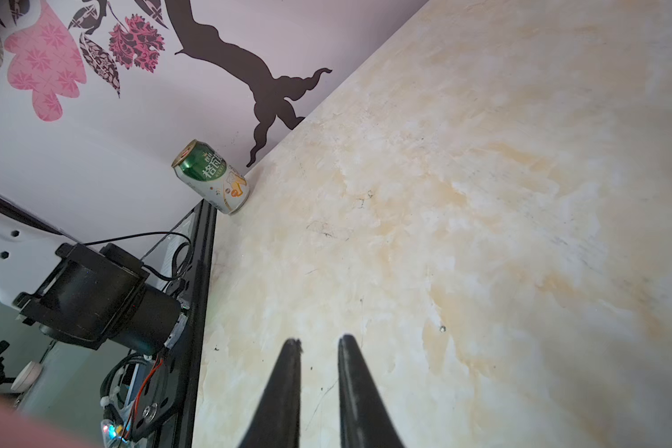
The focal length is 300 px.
> Tool tip moves 20 cm along its heading. Still short of the can afterwards? (yes/no)
Yes
> Sideways move to line up with the can, please. Tell me briefly.
Just about 16.8 cm left.
